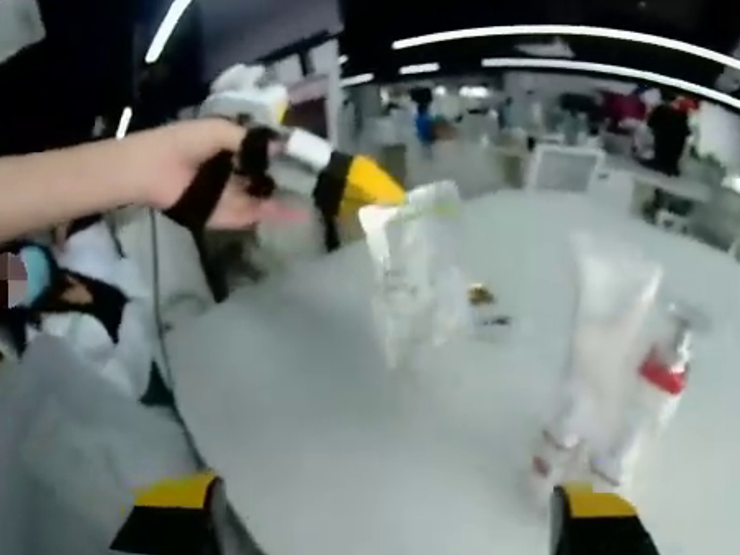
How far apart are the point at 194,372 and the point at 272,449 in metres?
0.190

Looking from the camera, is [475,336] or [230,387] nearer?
[230,387]

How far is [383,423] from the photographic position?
0.312m

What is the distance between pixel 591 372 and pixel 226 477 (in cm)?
32.3

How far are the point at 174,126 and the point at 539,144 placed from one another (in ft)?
5.663

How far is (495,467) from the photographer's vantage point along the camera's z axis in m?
0.250

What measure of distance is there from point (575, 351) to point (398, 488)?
0.177 metres

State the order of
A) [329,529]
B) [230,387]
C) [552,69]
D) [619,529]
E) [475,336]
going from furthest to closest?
[552,69] → [475,336] → [230,387] → [329,529] → [619,529]

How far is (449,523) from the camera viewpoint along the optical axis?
0.691 ft

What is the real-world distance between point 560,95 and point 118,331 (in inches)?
187.88

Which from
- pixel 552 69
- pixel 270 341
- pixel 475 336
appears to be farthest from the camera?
pixel 552 69

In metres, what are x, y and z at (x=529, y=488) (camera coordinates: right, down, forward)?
(0.131, 0.167, 0.221)

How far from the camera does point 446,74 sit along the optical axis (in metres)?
4.021

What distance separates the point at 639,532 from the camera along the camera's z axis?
51 millimetres

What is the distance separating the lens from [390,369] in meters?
0.381

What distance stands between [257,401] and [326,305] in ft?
0.681

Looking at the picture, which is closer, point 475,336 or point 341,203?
point 341,203

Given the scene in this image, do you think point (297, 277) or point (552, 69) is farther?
point (552, 69)

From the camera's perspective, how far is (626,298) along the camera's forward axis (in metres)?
0.180

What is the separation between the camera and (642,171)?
200.4 centimetres

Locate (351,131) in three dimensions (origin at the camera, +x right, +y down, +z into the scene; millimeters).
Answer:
(-216, -1657, 3688)

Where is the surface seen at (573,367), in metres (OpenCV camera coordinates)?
(0.148, 0.061, 0.215)

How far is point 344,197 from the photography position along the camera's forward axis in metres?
0.263
